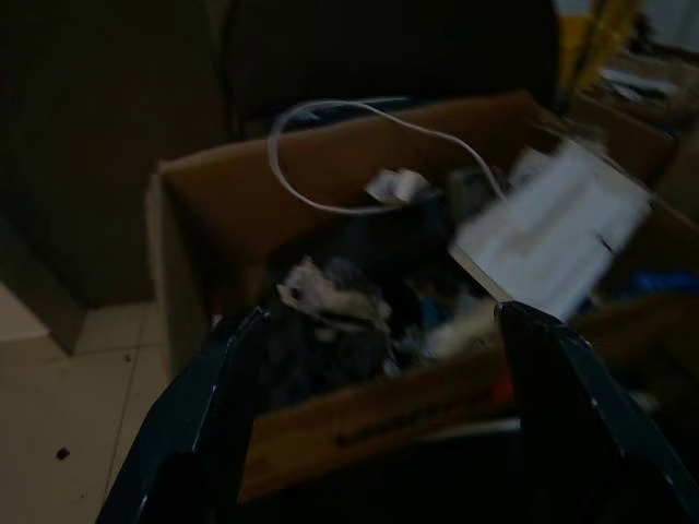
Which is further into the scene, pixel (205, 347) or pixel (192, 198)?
pixel (192, 198)

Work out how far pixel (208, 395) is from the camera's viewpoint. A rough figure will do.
around 7 cm

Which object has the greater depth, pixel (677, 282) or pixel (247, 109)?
pixel (247, 109)

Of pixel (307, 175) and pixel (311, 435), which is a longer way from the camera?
pixel (307, 175)

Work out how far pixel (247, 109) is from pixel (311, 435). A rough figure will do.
around 39 cm

